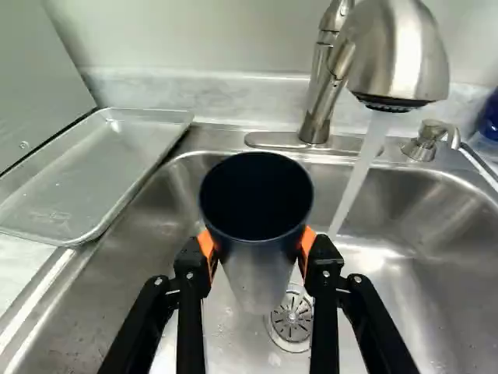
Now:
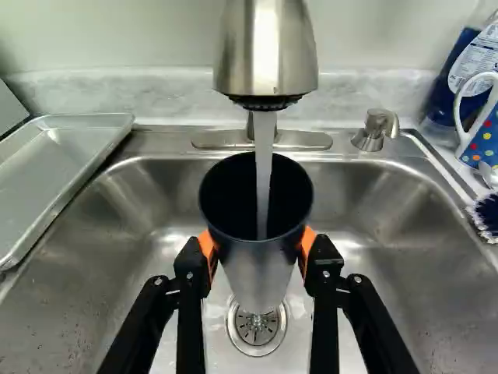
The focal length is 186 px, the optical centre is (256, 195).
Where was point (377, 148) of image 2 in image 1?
[429, 158]
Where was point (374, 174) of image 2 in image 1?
[424, 184]
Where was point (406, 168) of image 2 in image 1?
[459, 180]
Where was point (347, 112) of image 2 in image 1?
[396, 122]
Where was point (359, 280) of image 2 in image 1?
on the gripper
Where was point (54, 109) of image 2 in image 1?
[120, 102]
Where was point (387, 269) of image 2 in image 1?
[427, 282]
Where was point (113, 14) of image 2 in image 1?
[187, 19]
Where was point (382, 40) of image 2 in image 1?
hidden
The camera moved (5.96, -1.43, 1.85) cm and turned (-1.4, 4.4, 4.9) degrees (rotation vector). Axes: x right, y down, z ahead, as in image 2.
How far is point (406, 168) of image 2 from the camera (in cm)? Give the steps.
In image 1: (459, 180)
Lens distortion: too large to triangulate
Depth ≈ 30.5 cm
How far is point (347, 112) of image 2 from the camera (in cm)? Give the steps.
In image 1: (396, 122)
Lens distortion: small
Without the rotation = (396, 122) rotated by (1.4, -4.4, -4.9) degrees = (370, 110)
Shift in x = 370 − 347 = 23 px
Pixels from centre = 370 − 256 = 114 px
Depth = (focal length × move right − pixels from centre × move ahead) ÷ shift = (186 × 5.96 − 114 × 1.85) ÷ 23 = (1108.56 − 210.9) ÷ 23 = 897.66 ÷ 23 = 39.0 cm
